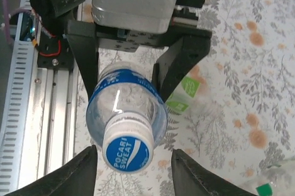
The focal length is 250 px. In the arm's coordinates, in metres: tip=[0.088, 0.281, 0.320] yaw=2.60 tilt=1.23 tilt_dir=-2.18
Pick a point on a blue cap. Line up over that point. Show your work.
Blue cap: at (127, 151)
Spot straight below the gripper: (134, 154)
Error right in the picture ~ -0.004 m
Error up in the picture ~ 0.000 m
Picture right, in the arm's axes = (cos(yaw), sin(yaw)) = (cos(2.60), sin(2.60)) = (-0.857, 0.516)
Picture up, in the arm's axes = (-sin(yaw), cos(yaw)) = (-0.516, -0.857)
Move = error right * picture right + error up * picture up = -0.004 * (-0.857, 0.516) + 0.000 * (-0.516, -0.857) = (0.003, -0.002) m
Goal = tip + move = (0.088, 0.281) + (0.003, -0.002) = (0.091, 0.279) m
Length of the move = sqrt(0.003**2 + (-0.002)**2) = 0.004 m
Lined up to begin with (within 0.02 m)? 0.004 < 0.02, so yes
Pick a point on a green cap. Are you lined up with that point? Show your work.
Green cap: at (263, 190)
Spot straight below the gripper: (134, 154)
Error right in the picture ~ 0.284 m
Error up in the picture ~ 0.007 m, after correcting for the viewing angle (in raw pixels, the point is below the landing spot)
Picture right, in the arm's axes = (cos(yaw), sin(yaw)) = (cos(2.60), sin(2.60)) = (-0.857, 0.516)
Picture up, in the arm's axes = (-sin(yaw), cos(yaw)) = (-0.516, -0.857)
Move = error right * picture right + error up * picture up = 0.284 * (-0.857, 0.516) + 0.007 * (-0.516, -0.857) = (-0.247, 0.141) m
Goal = tip + move = (0.088, 0.281) + (-0.247, 0.141) = (-0.159, 0.422) m
Length of the move = sqrt((-0.247)**2 + 0.141**2) = 0.284 m
Lined up (within 0.02 m)? 0.284 >= 0.02, so no
